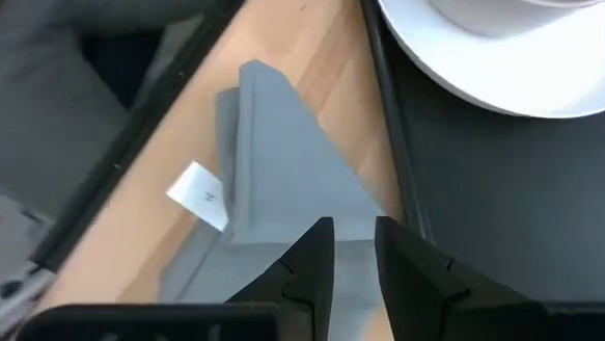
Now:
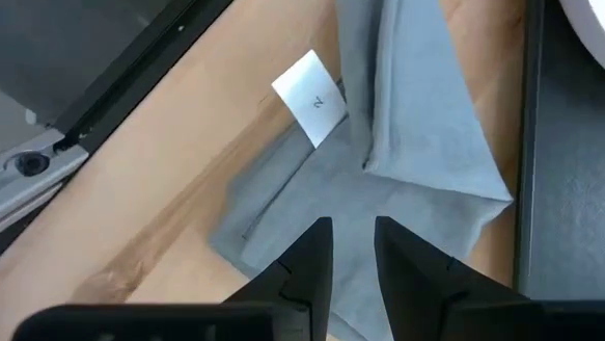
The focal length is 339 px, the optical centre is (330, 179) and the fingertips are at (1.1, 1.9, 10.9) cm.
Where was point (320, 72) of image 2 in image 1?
[205, 175]
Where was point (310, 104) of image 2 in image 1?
[203, 199]
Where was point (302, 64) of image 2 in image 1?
[189, 173]
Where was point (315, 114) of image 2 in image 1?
[210, 207]
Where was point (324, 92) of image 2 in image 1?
[212, 188]
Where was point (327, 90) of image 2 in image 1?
[215, 187]
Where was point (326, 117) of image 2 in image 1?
[220, 207]
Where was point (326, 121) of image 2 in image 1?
[221, 210]
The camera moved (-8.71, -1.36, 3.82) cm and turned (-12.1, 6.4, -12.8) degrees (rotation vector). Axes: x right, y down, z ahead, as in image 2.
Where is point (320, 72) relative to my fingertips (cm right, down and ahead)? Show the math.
Same point in image 1: (205, 175)
Lens distortion: small
With the camera's turn undone = (205, 175) rotated by (12.1, -6.4, 12.8) degrees = (168, 66)
Shift in x = 168 − 320 = -152 px
Pixels from centre = 168 − 330 = -162 px
Depth = (focal length × move right − pixels from centre × move ahead) / shift = (339 × (-8.71) − (-162) × 3.82) / (-152) = (-2952.69 − (-618.84)) / (-152) = -2333.85 / (-152) = 15.4 cm
Right of the camera = (x − centre x) × depth / focal length = (320 − 330) × 15.4 / 339 = -0.5 cm
Down from the camera = (y − centre y) × depth / focal length = (72 − 179) × 15.4 / 339 = -4.9 cm
From the fingertips = (right, down, depth) − fingertips = (-0.5, -4.9, 15.4) − (1.1, 1.9, 10.9) = (-1.6, -6.8, 4.5) cm
If I closed now, would that point be between the fingertips? no
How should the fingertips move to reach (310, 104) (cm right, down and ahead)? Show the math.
Same point in image 1: (203, 199)
Lens distortion: small
With the camera's turn undone = (203, 199) rotated by (12.1, -6.4, 12.8) degrees = (162, 91)
Shift in x = 162 − 310 = -148 px
Pixels from centre = 162 − 330 = -168 px
Depth = (focal length × move right − pixels from centre × move ahead) / shift = (339 × (-8.71) − (-168) × 3.82) / (-148) = (-2952.69 − (-641.76)) / (-148) = -2310.93 / (-148) = 15.6 cm
Right of the camera = (x − centre x) × depth / focal length = (310 − 330) × 15.6 / 339 = -0.9 cm
Down from the camera = (y − centre y) × depth / focal length = (104 − 179) × 15.6 / 339 = -3.5 cm
From the fingertips = (right, down, depth) − fingertips = (-0.9, -3.5, 15.6) − (1.1, 1.9, 10.9) = (-2.0, -5.4, 4.7) cm
If I closed now, would that point be between the fingertips? no
